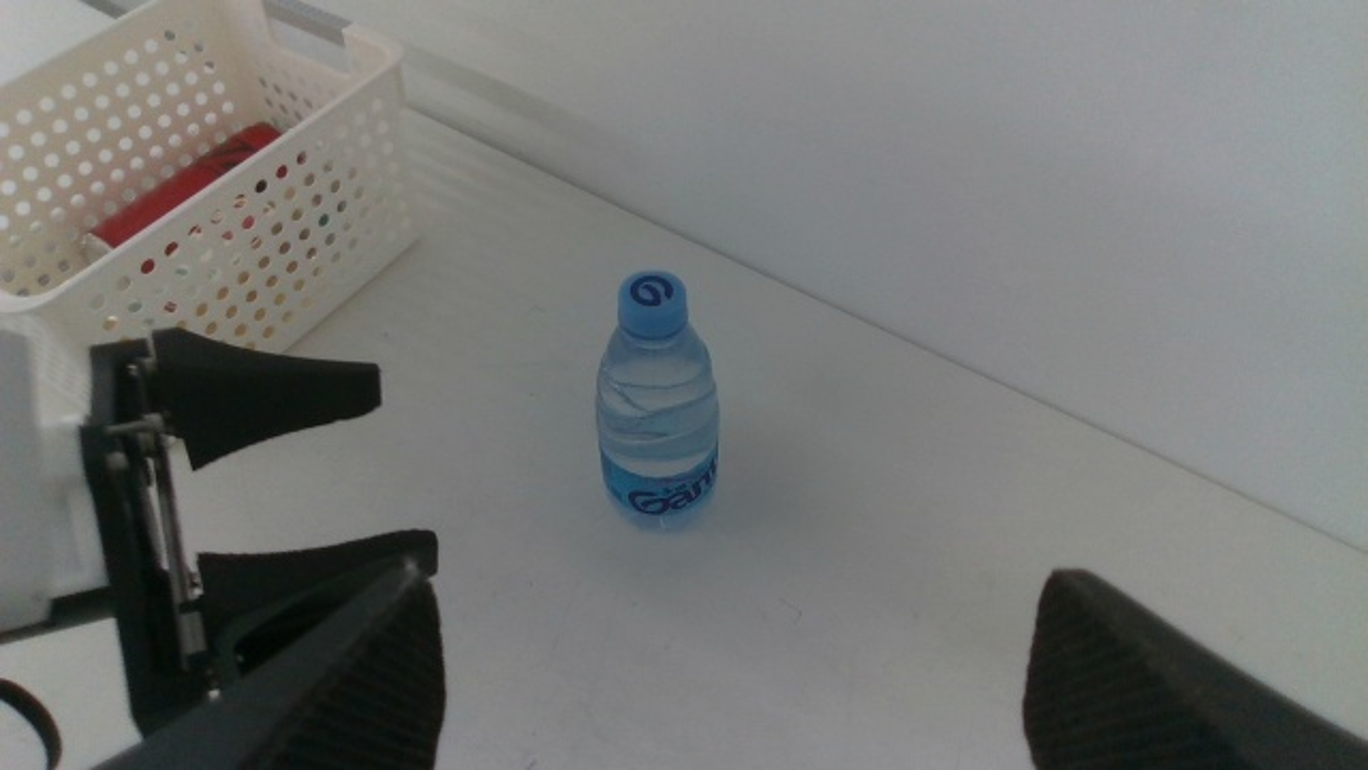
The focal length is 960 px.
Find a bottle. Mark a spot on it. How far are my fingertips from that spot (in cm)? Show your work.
Where the fingertips would meet: pixel (729, 651), depth ≈ 11.9 cm
Bottle: pixel (657, 388), depth ≈ 45.9 cm
Forward = object depth - fingertip depth = 45.9 - 11.9 = 34.0 cm
Right of the fingertips ≈ -1.3 cm
Down from the fingertips ≈ -3.3 cm
Straight-line distance = √(forward² + right² + down²) = √(34.0² + (-1.3)² + (-3.3)²) = 34.2 cm
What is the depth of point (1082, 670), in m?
0.103
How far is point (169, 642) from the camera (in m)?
0.261
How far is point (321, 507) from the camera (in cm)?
55.4
